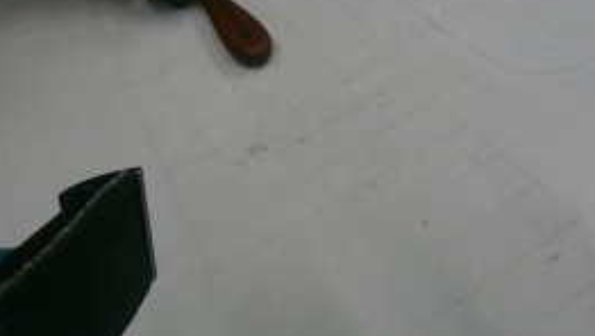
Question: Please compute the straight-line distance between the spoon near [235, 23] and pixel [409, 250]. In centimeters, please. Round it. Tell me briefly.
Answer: Straight-line distance, the spoon near [235, 23] to pixel [409, 250]: 17 cm.

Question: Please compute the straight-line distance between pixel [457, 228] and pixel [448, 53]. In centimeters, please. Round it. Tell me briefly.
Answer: Straight-line distance, pixel [457, 228] to pixel [448, 53]: 10 cm.

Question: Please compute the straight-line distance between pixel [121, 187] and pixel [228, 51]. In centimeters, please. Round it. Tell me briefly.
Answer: Straight-line distance, pixel [121, 187] to pixel [228, 51]: 19 cm.

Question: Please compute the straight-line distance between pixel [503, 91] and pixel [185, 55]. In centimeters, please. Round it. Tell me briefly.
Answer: Straight-line distance, pixel [503, 91] to pixel [185, 55]: 17 cm.

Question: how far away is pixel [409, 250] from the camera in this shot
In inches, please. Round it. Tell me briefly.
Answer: Pixel [409, 250] sits 7 in from the camera.

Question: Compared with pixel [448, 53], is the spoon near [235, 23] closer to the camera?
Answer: No.

